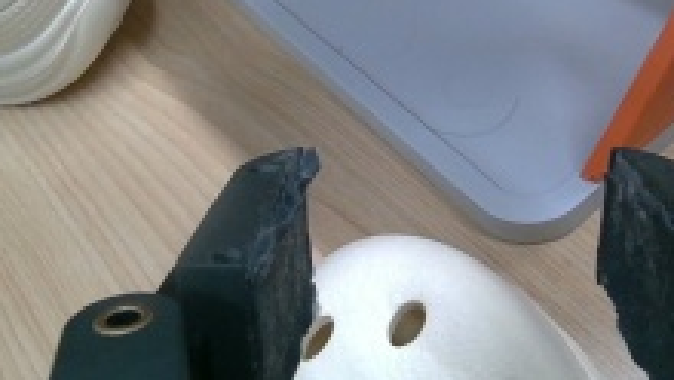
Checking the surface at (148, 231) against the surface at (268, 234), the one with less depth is the surface at (268, 234).
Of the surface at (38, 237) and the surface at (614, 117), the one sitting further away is the surface at (38, 237).
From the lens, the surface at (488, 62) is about 236 mm away.
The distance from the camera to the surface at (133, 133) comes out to 279 mm.
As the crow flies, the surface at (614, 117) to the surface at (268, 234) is 147 mm.
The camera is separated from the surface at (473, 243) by 211 mm.
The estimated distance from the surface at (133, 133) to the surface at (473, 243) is 148 mm.
